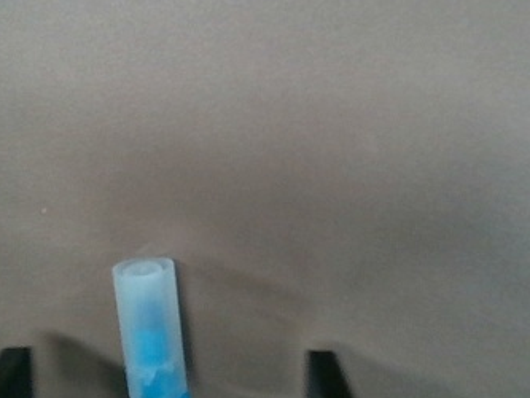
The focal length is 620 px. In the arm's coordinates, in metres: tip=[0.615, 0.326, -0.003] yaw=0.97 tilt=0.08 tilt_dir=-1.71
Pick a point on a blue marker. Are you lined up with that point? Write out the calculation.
Blue marker: pixel (145, 282)
Where the gripper would land: (174, 378)
Gap right in the image ~ -0.006 m
Gap up in the image ~ 0.028 m
Image right, in the arm's axes = (cos(yaw), sin(yaw)) = (cos(0.97), sin(0.97)) = (0.565, 0.825)
Image up, in the arm's axes = (-sin(yaw), cos(yaw)) = (-0.825, 0.565)
Move = gap right * image right + gap up * image up = -0.006 * (0.565, 0.825) + 0.028 * (-0.825, 0.565) = (-0.026, 0.011) m
Goal = tip + move = (0.615, 0.326) + (-0.026, 0.011) = (0.589, 0.337) m
Distance to move = sqrt((-0.026)**2 + 0.011**2) = 0.028 m
Lined up (within 0.02 m)? 0.028 >= 0.02, so no
